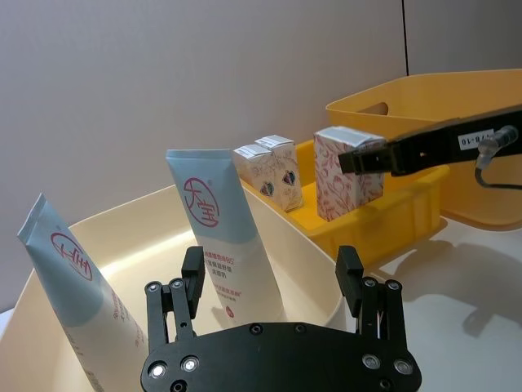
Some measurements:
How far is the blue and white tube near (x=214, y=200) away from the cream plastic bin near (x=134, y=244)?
29.8 centimeters

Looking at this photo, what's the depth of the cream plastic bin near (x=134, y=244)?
46.2 centimeters

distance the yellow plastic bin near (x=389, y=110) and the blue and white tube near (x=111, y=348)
54.9 centimeters

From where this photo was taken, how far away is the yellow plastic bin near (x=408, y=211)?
32.1 centimeters

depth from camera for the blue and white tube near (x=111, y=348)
20.2 centimeters

